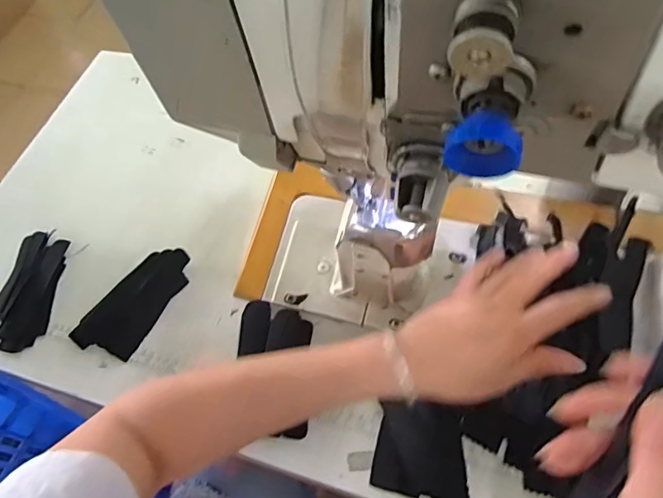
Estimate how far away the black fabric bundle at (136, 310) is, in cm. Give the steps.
Edges: (180, 248), (98, 346)
Real span ≈ 14.4 cm
Span in pixels = √((180 - 98)² + (346 - 248)²) = 128 px
Focal length ≈ 480 px
Distance from the camera = focal length × real span / span in pixels = 480 × 14.4 / 128 = 54.0 cm
